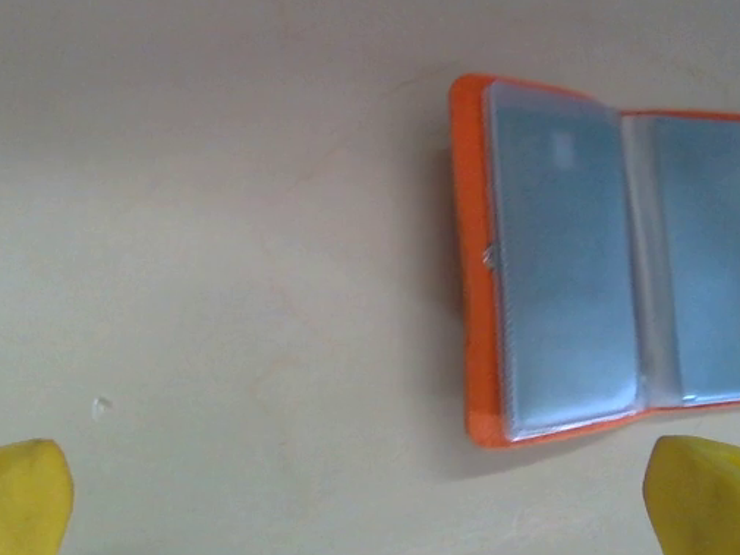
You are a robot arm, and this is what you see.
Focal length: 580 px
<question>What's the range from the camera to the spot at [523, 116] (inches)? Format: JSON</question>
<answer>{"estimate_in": 6}</answer>
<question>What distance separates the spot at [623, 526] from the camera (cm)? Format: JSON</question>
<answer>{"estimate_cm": 19}</answer>
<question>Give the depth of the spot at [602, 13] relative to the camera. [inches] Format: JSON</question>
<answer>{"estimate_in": 8}</answer>
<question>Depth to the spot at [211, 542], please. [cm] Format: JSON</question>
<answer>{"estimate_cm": 16}</answer>
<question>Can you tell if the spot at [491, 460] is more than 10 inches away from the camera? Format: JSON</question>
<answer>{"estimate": false}</answer>
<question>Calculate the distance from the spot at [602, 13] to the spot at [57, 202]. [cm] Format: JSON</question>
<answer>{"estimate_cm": 19}</answer>
